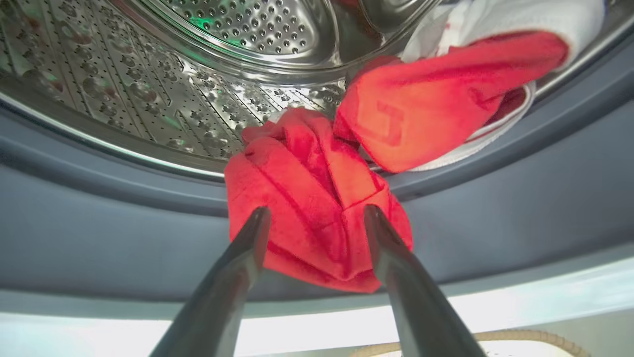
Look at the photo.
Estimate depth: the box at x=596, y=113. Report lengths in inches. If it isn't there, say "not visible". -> not visible
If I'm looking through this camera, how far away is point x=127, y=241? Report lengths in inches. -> 5.3 in
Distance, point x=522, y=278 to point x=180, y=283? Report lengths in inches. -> 6.6 in
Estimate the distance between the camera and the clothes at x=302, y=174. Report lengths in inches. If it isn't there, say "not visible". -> 5.4 in
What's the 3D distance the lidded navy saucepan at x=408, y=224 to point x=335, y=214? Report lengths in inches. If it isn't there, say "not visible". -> not visible
